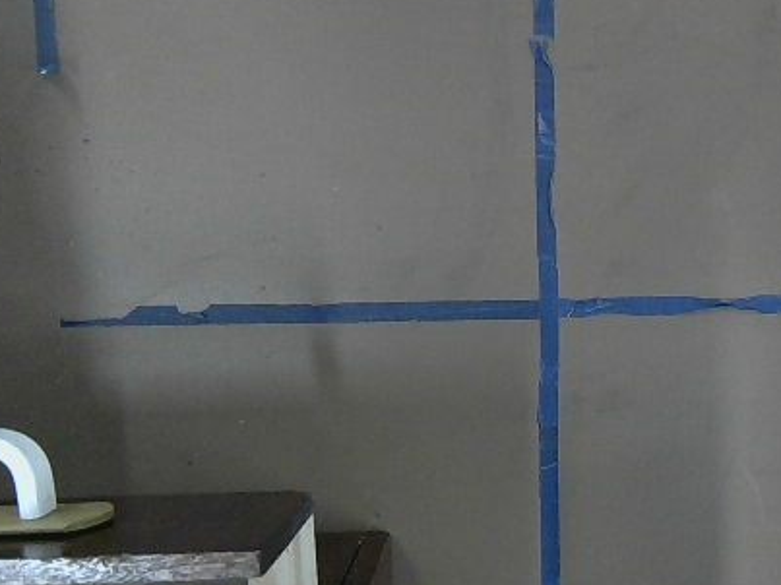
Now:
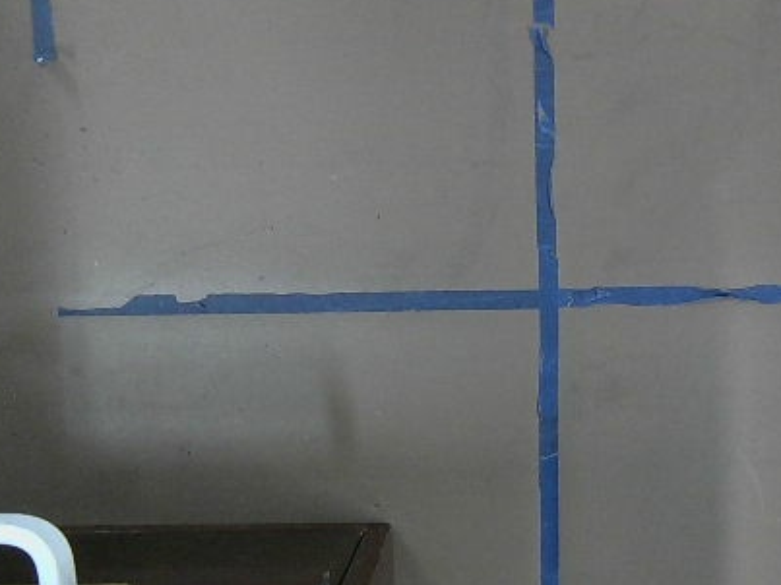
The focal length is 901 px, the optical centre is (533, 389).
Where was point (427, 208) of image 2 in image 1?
[427, 219]
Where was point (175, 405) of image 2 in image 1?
[176, 415]
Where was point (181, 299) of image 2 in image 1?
[182, 310]
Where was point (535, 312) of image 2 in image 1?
[536, 322]
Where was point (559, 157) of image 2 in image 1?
[558, 169]
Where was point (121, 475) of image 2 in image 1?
[122, 485]
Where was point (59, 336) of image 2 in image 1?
[61, 346]
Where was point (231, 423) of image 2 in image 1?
[232, 433]
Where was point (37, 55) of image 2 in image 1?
[41, 67]
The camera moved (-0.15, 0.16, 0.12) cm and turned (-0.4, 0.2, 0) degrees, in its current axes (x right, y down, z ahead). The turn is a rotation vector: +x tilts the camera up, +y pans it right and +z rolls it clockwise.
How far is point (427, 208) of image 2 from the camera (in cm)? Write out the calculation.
Same point in image 1: (427, 219)
Lens distortion: small
Corrected for the turn = (427, 219) rotated by (0.4, -0.2, 0) degrees = (424, 212)
Parallax in y = 212 − 208 = 4 px, too small to triangulate
Depth ≈ 45.6 cm
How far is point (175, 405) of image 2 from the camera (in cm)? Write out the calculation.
Same point in image 1: (176, 415)
Lens distortion: small
Corrected for the turn = (176, 415) rotated by (0.4, -0.2, 0) degrees = (172, 409)
Parallax in y = 409 − 405 = 4 px, too small to triangulate
Depth ≈ 46.8 cm
